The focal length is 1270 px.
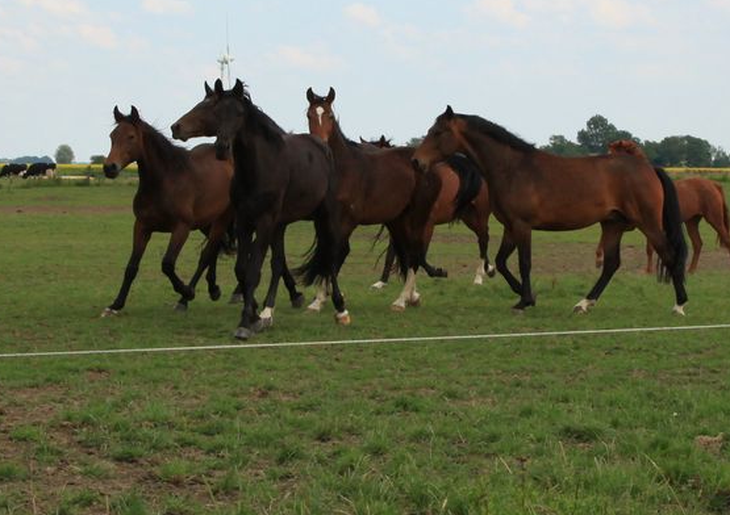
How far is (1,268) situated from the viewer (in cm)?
1832

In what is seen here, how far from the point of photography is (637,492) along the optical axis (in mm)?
5815

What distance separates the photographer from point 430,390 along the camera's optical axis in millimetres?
8616

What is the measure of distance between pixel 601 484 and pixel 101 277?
489 inches

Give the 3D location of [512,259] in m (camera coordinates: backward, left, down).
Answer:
(-20.78, -2.40, 0.03)

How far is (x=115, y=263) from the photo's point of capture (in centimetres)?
1963

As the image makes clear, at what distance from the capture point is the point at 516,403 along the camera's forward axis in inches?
316

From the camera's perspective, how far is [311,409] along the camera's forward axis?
7876 mm

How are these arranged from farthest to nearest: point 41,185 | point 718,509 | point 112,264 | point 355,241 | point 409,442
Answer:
point 41,185 > point 355,241 > point 112,264 > point 409,442 > point 718,509

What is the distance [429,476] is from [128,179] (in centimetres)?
4910

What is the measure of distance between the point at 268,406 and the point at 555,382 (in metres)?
2.15

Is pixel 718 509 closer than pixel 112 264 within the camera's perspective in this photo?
Yes

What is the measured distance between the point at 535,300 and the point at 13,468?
9.27 metres

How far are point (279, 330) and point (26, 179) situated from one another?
4411 centimetres

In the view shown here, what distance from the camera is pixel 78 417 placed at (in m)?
7.45

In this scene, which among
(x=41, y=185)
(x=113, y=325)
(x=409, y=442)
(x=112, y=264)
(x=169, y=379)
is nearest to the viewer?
(x=409, y=442)

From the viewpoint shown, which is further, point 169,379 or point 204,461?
point 169,379

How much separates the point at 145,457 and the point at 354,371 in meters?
2.98

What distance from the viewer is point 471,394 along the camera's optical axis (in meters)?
8.47

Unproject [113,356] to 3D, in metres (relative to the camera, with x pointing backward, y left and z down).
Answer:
(-9.90, 1.98, 0.78)

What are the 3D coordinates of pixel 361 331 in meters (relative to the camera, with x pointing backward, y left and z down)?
(-12.01, 0.04, 0.71)

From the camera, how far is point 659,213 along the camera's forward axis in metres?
13.5

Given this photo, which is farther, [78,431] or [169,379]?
[169,379]
